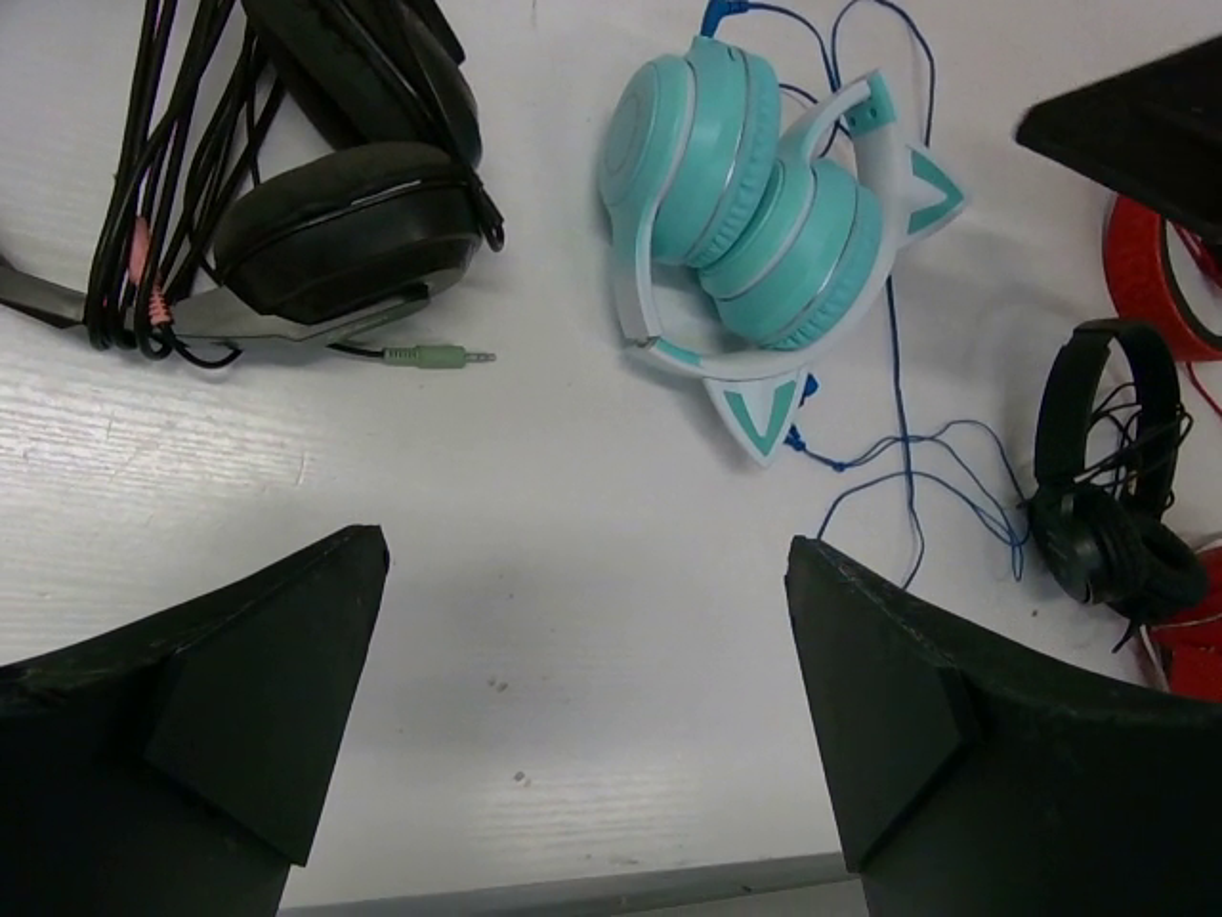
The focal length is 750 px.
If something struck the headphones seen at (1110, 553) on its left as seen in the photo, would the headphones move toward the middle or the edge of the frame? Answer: The edge
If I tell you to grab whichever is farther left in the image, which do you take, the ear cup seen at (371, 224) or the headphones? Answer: The ear cup
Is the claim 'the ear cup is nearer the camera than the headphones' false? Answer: No
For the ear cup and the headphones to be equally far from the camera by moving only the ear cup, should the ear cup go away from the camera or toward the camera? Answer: Away from the camera
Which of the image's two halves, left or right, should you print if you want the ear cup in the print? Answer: Left
